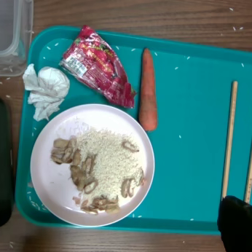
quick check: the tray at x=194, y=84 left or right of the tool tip right
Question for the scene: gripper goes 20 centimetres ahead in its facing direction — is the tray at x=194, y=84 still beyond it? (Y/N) Y
